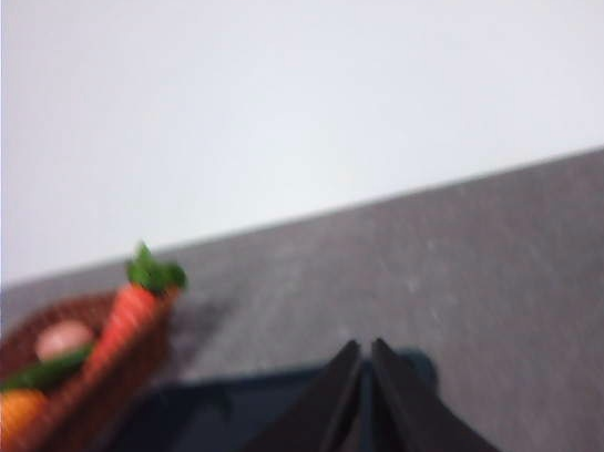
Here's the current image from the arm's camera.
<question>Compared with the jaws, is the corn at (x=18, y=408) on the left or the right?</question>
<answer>left</answer>
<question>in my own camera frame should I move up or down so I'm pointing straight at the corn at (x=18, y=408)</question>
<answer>down</answer>
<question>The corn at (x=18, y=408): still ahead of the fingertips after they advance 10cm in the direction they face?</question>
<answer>Yep.</answer>
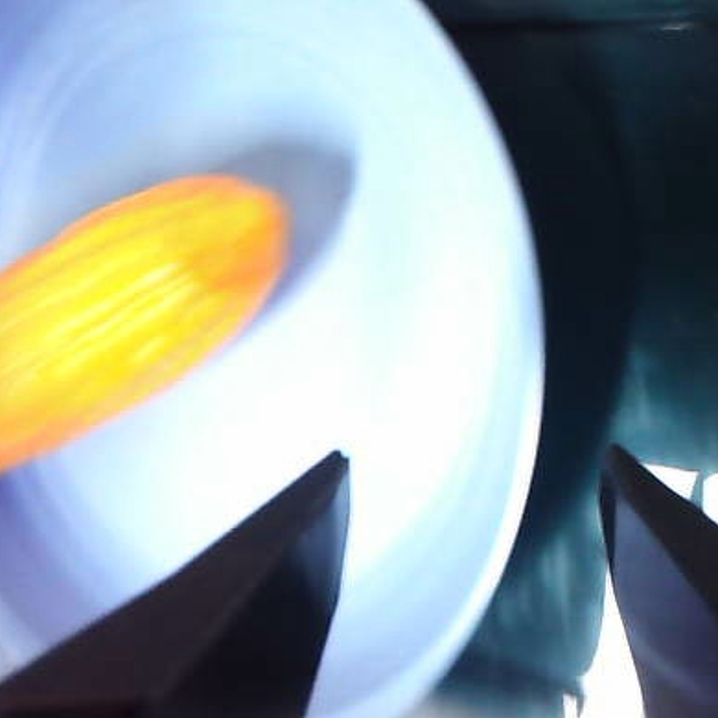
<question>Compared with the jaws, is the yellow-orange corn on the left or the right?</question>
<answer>left</answer>
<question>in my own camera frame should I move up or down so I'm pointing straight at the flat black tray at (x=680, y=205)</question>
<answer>up</answer>
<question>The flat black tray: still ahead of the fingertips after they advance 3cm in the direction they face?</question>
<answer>Yep.</answer>
